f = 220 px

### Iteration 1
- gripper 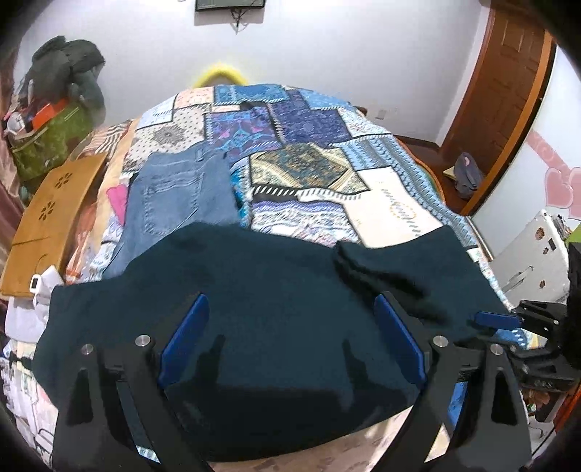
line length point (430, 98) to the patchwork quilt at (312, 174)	1995 millimeters
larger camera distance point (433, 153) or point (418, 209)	point (433, 153)
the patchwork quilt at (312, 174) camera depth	417 millimeters
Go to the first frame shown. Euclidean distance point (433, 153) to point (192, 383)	2490 millimeters

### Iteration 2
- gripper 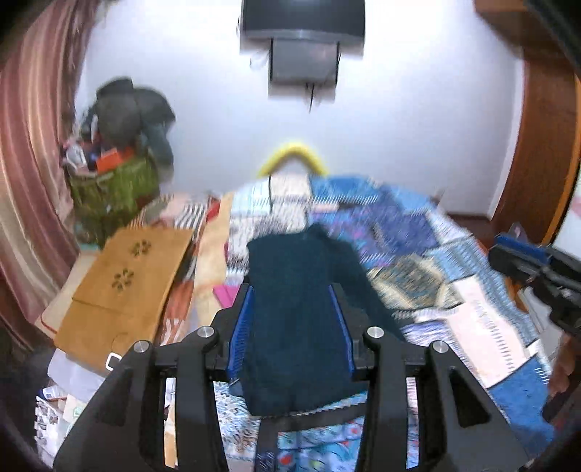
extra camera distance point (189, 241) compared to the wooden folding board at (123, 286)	184 millimeters

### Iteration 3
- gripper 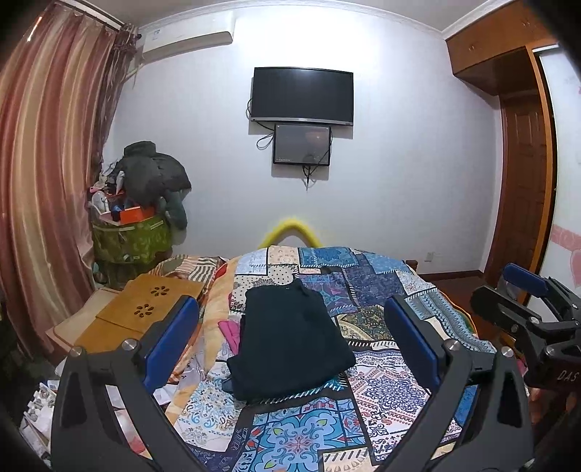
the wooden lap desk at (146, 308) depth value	623 millimeters
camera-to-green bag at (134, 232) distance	1225 millimeters
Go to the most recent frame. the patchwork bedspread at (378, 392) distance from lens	311 millimeters
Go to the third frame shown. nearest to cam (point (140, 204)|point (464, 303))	point (140, 204)
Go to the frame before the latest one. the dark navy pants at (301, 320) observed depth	310 millimeters
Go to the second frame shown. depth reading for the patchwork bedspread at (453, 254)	529 millimeters
